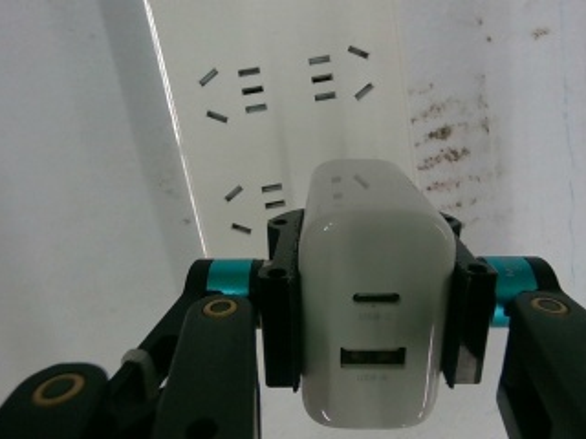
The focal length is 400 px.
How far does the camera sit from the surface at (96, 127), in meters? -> 0.173
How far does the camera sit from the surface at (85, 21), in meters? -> 0.164
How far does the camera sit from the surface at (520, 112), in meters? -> 0.173
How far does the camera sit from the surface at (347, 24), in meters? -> 0.138
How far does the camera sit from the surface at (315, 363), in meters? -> 0.084
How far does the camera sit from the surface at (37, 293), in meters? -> 0.188
